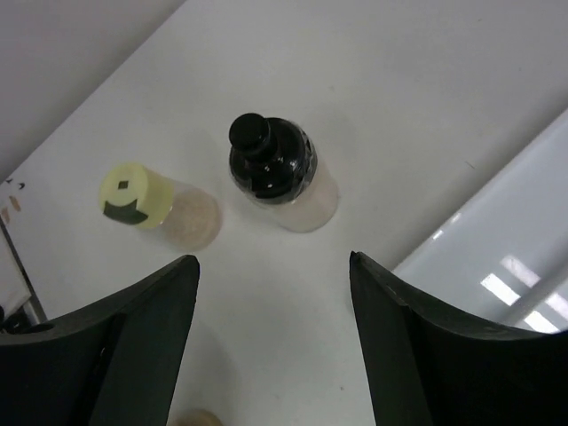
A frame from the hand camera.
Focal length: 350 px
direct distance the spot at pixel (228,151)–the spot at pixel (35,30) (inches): 10.0
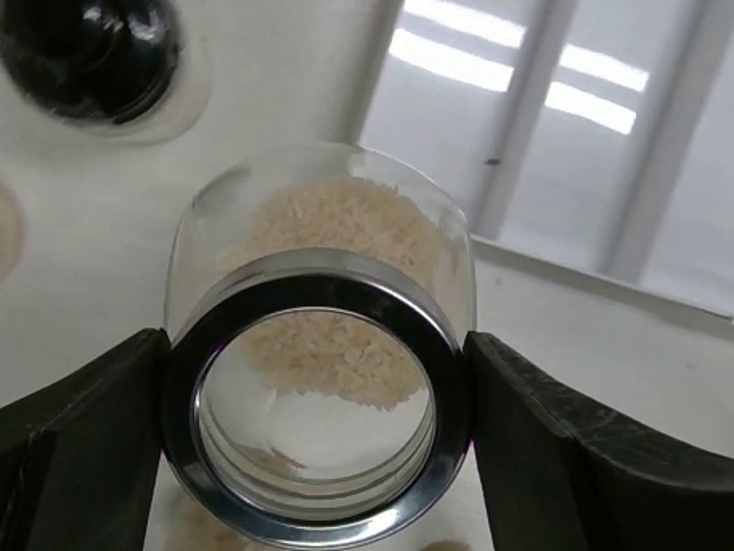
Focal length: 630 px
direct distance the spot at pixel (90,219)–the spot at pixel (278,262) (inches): 8.3
